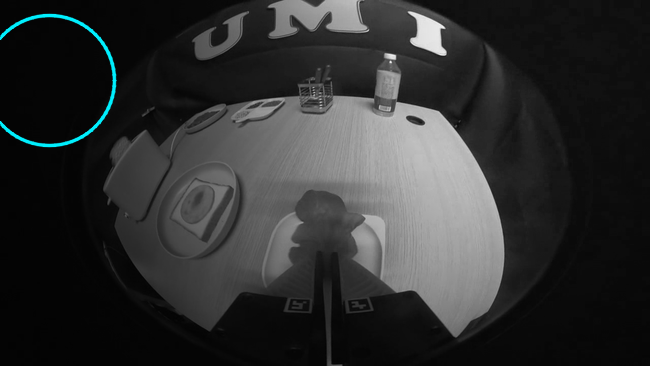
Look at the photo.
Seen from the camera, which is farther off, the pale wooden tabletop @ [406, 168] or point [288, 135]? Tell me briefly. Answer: Point [288, 135], by depth.
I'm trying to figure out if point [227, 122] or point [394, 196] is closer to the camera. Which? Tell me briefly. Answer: Closer: point [394, 196]
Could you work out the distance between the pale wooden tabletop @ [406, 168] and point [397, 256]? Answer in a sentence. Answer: It's about 17.6 cm.
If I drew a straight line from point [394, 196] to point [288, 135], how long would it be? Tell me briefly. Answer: Just about 27.4 cm.
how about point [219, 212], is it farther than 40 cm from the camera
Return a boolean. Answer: False
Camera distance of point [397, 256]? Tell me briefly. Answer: 18.4 cm.
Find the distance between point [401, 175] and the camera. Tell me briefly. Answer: 26.5 cm from the camera.
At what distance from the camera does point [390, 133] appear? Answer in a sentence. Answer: It's 34.4 cm away.
